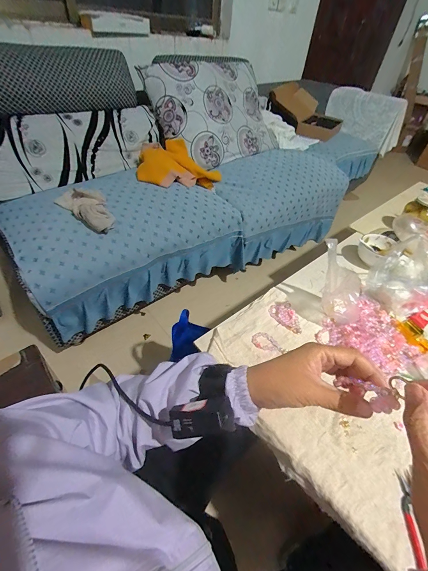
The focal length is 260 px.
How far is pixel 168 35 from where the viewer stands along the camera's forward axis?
4.793 ft

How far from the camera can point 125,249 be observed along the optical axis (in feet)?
3.174

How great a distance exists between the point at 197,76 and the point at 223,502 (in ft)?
5.669

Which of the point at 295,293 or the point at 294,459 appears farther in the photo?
the point at 295,293

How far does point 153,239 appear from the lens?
101.6 cm

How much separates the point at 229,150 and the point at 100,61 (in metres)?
0.706

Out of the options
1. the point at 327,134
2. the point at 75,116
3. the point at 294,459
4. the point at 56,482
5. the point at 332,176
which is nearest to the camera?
the point at 56,482

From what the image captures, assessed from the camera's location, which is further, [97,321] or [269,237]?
[269,237]

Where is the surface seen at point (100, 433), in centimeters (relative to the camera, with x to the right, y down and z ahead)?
(-13.1, 17.1, 30.0)

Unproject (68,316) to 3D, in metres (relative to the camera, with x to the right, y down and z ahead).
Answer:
(-0.520, 0.112, 0.924)

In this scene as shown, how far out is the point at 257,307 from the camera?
678 mm

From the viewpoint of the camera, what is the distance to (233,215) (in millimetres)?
1238

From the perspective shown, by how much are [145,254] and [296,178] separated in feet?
3.245

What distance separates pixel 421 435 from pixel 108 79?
165.9 cm

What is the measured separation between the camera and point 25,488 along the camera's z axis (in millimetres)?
194

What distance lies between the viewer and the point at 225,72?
141.5cm

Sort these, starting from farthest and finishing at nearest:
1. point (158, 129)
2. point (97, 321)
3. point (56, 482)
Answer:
1. point (158, 129)
2. point (97, 321)
3. point (56, 482)

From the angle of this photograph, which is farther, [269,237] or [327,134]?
[327,134]

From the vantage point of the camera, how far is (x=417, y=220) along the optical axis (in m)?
0.927

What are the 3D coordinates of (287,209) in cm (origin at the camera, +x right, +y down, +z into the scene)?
(38.8, -40.0, 136.3)

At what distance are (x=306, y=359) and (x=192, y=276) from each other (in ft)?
3.321

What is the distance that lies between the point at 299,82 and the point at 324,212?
4.071 feet

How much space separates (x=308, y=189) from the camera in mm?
1439
